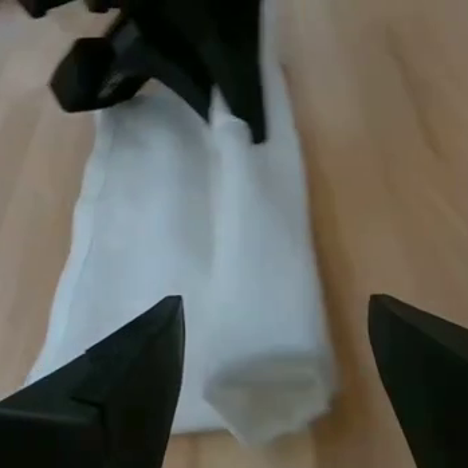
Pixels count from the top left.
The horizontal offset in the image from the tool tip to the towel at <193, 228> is 3cm to the left.
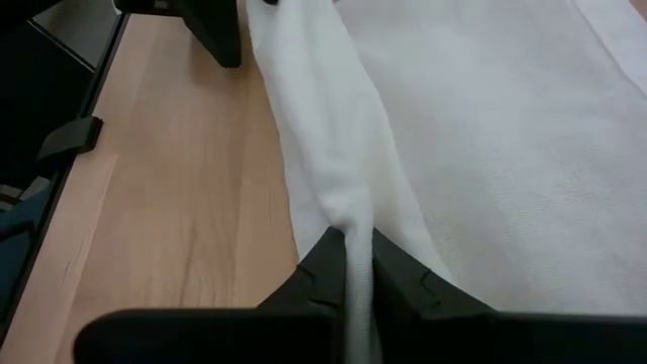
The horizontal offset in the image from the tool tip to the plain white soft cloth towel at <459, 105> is 4cm to the right.
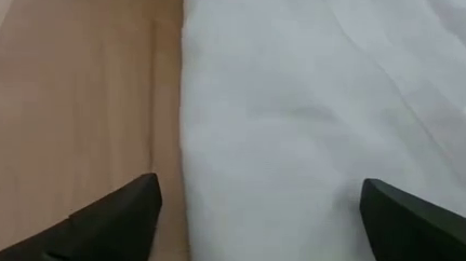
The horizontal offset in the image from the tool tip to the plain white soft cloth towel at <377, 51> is 5cm to the right.
